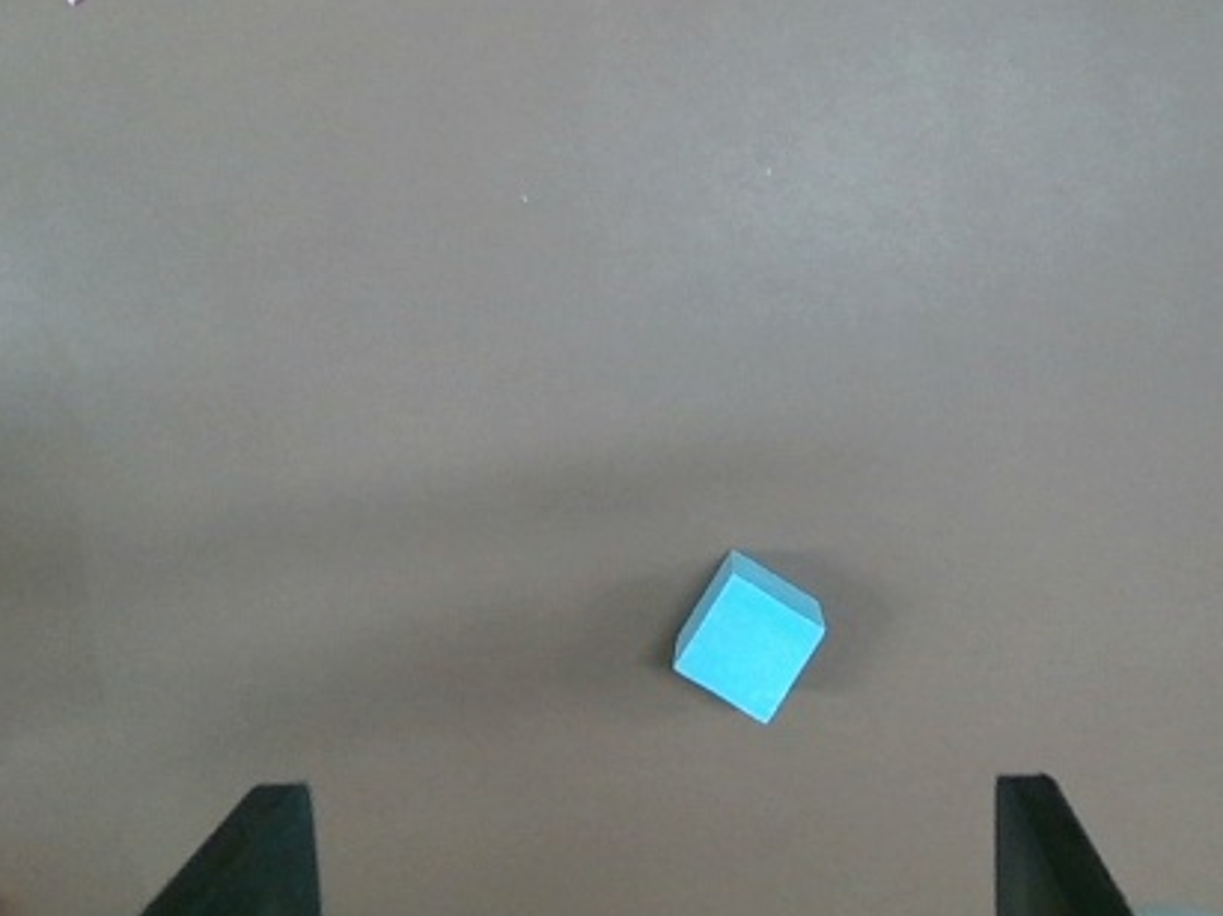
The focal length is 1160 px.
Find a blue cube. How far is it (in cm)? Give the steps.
Position in the image: (754, 637)
Endpoints: (716, 694), (785, 579)
Span in pixels = √((785 - 716)² + (694 - 579)²) = 134 px
True span ≈ 7.2 cm
Depth = focal length × true span / span in pixels = 1160 × 7.2 / 134 = 62.3 cm
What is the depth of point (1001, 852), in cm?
15.5
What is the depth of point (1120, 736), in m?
0.673
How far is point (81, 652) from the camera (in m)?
0.660
